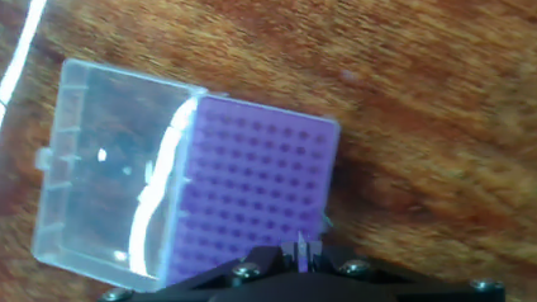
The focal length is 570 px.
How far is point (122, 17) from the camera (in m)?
0.367
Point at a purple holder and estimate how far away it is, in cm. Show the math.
Position in the image: (259, 169)
Edge pixels: (184, 188), (322, 214)
Size in the image = √((322 − 184)² + (214 − 188)²) = 140 px
Physical size ≈ 8.0 cm
Distance = focal length × physical size ÷ size in the image = 570 × 8.0 ÷ 140 = 32.6 cm
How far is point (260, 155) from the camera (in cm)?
32.2
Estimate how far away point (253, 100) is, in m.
0.367
